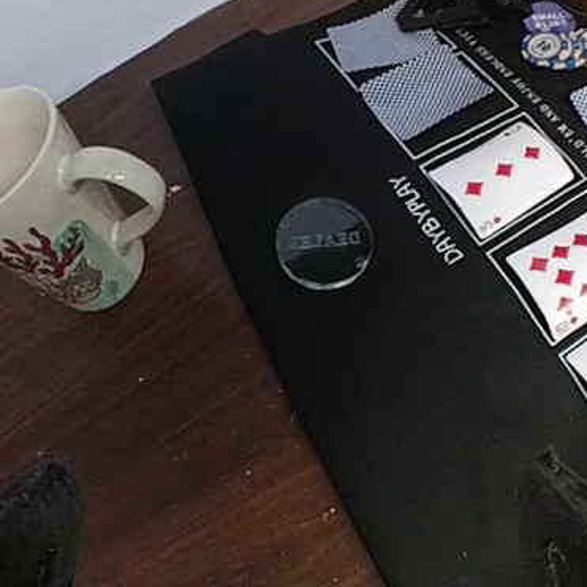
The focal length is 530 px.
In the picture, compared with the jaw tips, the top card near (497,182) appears higher.
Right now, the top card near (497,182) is 28cm from the gripper tips.
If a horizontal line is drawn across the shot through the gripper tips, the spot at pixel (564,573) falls below it.
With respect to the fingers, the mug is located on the left.
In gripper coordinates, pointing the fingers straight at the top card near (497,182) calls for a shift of 13cm to the right and 3cm down.
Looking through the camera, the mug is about 26cm away.
